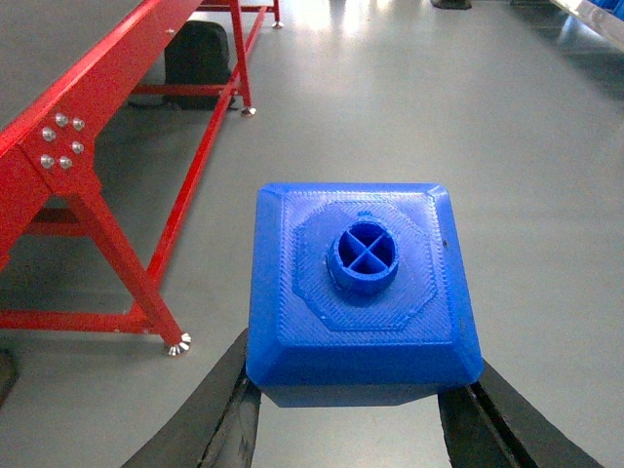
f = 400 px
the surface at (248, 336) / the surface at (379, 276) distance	3cm
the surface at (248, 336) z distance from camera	8cm
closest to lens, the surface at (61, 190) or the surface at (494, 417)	the surface at (494, 417)
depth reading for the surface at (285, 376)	7cm
